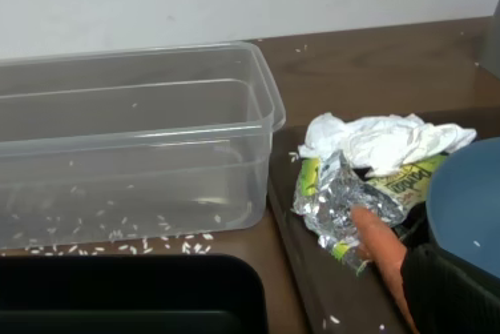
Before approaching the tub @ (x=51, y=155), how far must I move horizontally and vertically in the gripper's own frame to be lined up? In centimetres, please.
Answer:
left 9.2, down 6.6
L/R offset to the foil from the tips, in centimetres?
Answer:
right 9.5
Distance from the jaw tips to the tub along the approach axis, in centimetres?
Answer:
15.6
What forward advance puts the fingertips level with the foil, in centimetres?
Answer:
17.8
